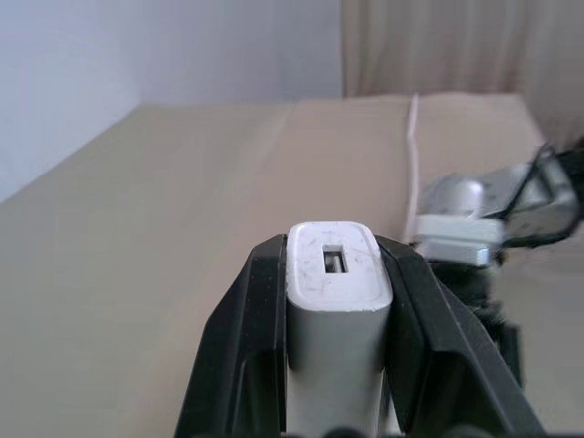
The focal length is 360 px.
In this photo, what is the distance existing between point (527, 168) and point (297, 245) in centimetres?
27.0

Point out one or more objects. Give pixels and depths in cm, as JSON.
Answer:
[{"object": "white charger", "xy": [336, 273], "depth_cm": 8.0}]

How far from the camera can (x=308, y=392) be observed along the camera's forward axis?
79mm

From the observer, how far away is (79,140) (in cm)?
70.0

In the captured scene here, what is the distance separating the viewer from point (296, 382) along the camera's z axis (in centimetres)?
7.9

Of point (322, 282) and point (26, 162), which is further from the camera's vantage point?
point (26, 162)

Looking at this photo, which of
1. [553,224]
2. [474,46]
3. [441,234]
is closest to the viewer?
[441,234]

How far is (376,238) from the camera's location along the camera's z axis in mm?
91

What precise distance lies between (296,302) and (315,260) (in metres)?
0.01

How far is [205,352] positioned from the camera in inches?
2.39

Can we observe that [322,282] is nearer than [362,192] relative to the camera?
Yes

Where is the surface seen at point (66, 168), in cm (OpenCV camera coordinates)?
(-39.9, -9.0, 63.6)

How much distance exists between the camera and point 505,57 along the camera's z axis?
122.4 cm

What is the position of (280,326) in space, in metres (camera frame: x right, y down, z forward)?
(-0.002, 0.018, 0.062)

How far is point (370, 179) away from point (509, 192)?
20.9 centimetres

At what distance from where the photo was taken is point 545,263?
1.071ft

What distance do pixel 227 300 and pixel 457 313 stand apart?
0.140ft

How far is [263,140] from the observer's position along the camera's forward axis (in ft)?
2.02
